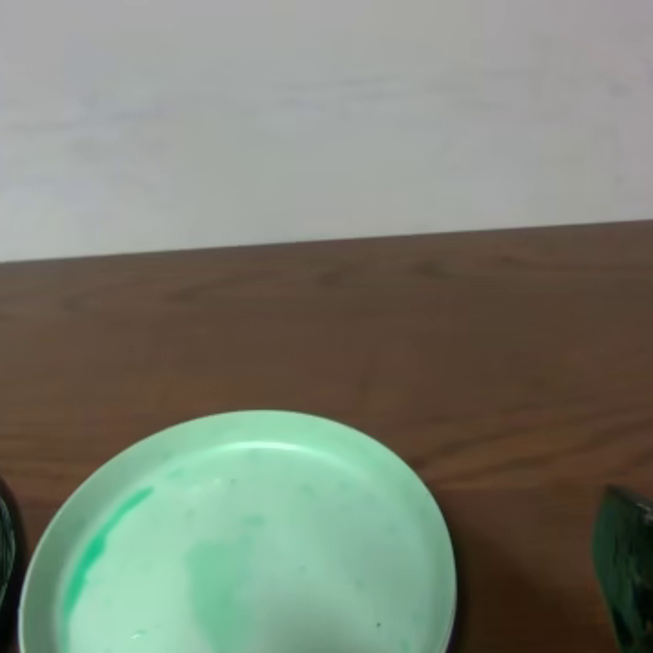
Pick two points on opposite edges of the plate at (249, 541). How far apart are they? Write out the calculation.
True size ≈ 19.1 cm
Opposite edges: (46, 532), (447, 532)
Size in pixels = 447 - 46 = 401 px
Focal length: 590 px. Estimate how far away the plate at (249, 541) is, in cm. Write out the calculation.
Distance from the camera = focal length * true size / size in pixels = 590 * 19.1 / 401 = 28.1 cm
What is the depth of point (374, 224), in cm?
61.6
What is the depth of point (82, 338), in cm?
50.6
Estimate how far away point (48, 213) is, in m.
0.63
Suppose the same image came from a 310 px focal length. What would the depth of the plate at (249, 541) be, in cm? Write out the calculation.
Distance from the camera = focal length * true size / size in pixels = 310 * 19.1 / 401 = 14.8 cm
